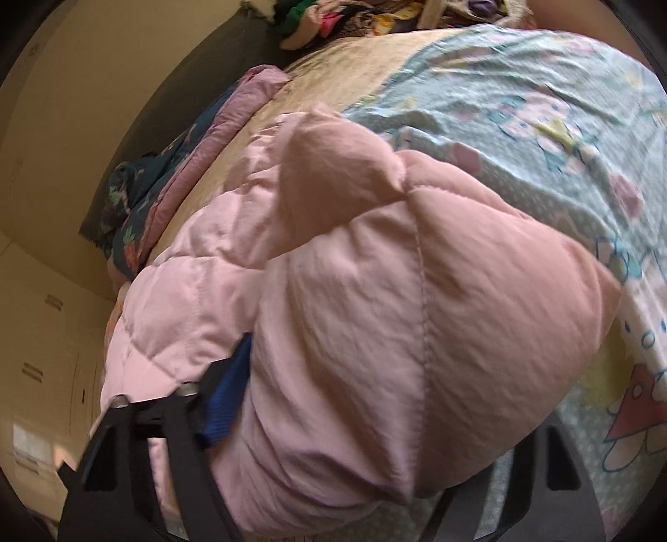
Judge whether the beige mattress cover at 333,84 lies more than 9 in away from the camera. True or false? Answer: true
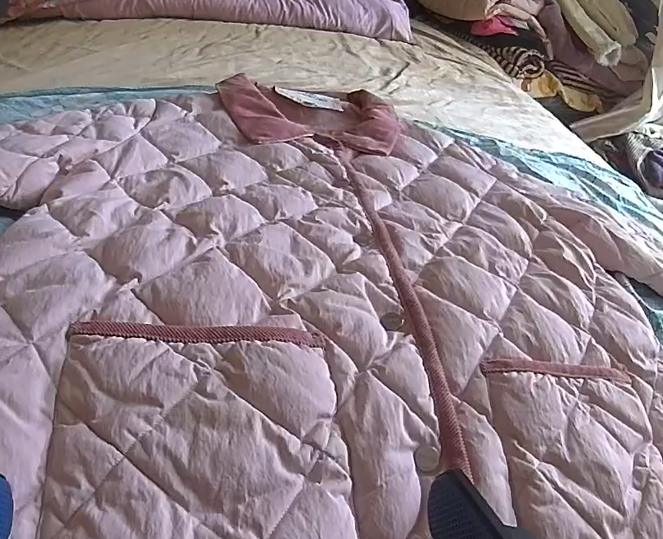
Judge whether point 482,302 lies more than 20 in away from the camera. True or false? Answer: false
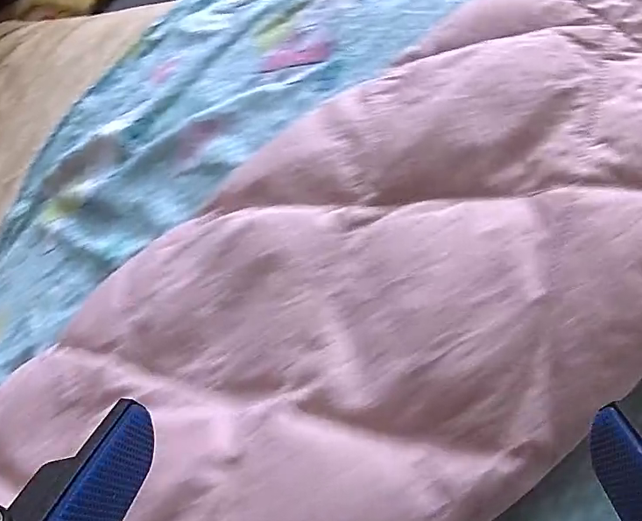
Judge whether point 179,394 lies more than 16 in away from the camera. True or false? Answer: false
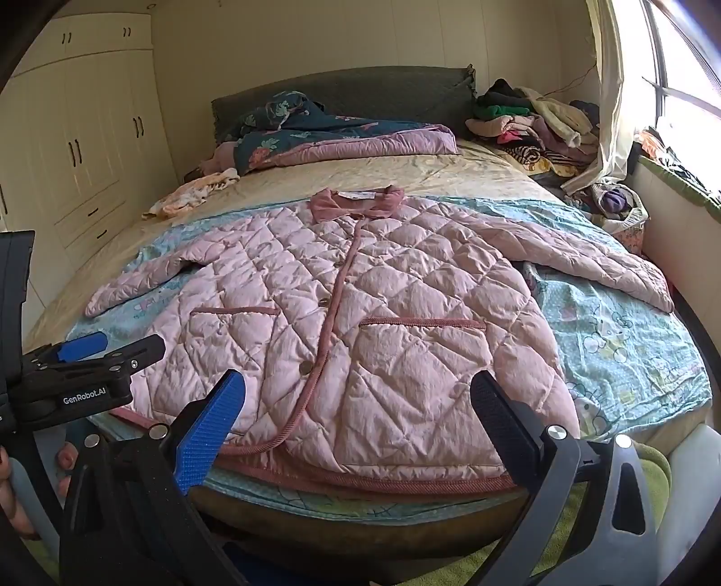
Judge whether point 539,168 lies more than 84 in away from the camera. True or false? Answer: false
